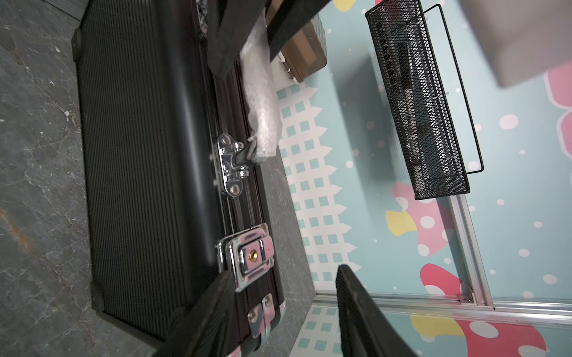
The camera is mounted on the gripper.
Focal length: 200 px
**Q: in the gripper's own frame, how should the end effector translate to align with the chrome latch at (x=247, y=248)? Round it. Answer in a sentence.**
Before approaching the chrome latch at (x=247, y=248), the arm must first move 0.02m left and 0.00m up.

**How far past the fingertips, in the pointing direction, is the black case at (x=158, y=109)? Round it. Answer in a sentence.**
The forward distance from the fingertips along the gripper's pointing direction to the black case at (x=158, y=109) is 0.07m.

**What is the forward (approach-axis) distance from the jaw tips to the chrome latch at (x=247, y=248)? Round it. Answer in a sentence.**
Along the gripper's pointing direction, the chrome latch at (x=247, y=248) lies ahead of the fingertips by 0.02m.

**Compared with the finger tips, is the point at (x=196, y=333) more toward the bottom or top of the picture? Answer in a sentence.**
The point at (x=196, y=333) is closer to the bottom edge than the finger tips.

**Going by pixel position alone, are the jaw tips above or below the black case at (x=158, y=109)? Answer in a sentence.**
The jaw tips appear below the black case at (x=158, y=109) in the photo.

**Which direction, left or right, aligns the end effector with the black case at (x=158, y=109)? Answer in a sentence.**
To center on the black case at (x=158, y=109), the arm must translate left.

